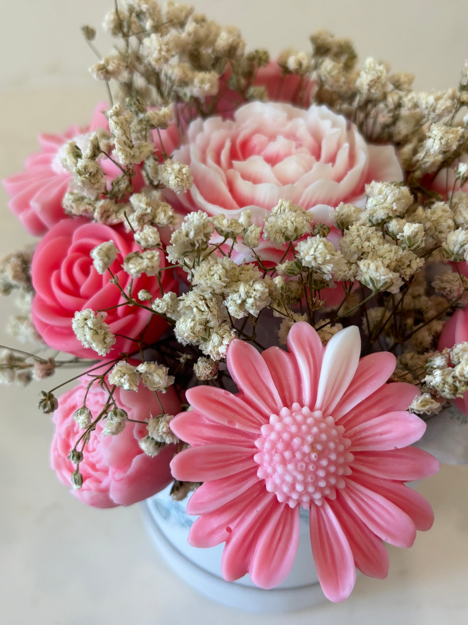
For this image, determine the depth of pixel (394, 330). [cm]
20.1 centimetres.
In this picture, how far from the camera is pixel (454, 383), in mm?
166 millimetres.
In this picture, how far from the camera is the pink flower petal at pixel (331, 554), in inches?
6.9 inches.
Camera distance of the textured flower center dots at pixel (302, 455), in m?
0.172 metres.
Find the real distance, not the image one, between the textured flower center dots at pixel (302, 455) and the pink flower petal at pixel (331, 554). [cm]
2.5 centimetres.
